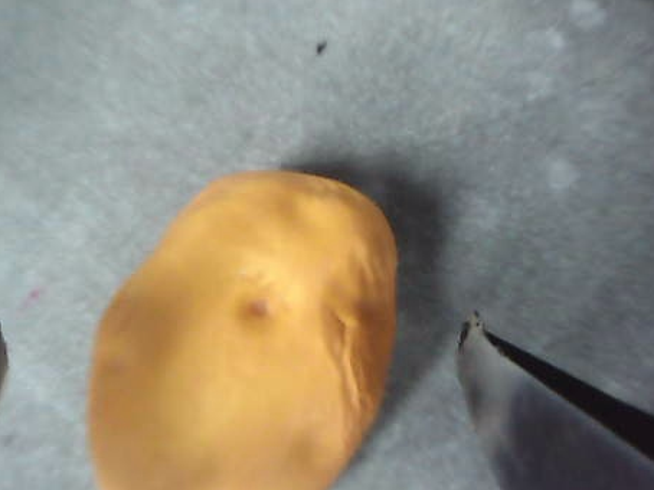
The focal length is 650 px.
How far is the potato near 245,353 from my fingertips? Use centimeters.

Roughly 1.0 cm.

